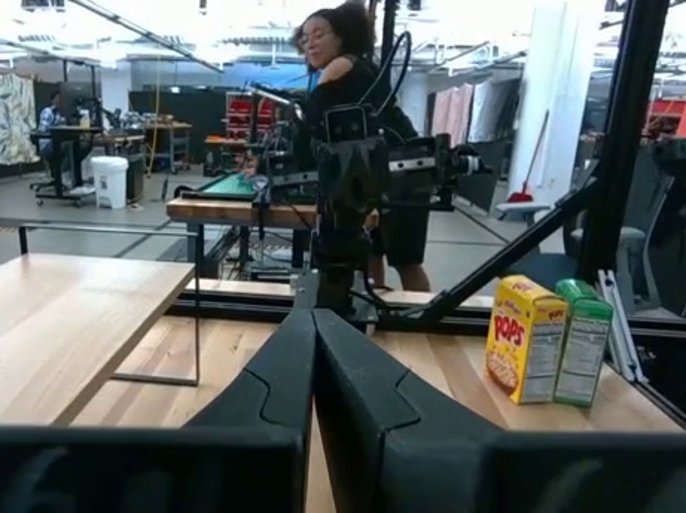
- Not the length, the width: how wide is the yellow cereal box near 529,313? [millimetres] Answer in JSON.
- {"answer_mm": 83}
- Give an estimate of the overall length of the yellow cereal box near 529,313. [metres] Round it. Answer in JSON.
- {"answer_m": 0.14}
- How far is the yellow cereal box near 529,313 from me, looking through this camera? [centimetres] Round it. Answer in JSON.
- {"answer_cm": 52}
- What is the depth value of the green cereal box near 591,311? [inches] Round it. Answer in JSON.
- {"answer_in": 20}
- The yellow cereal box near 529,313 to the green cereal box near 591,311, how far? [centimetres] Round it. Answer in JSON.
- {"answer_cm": 6}
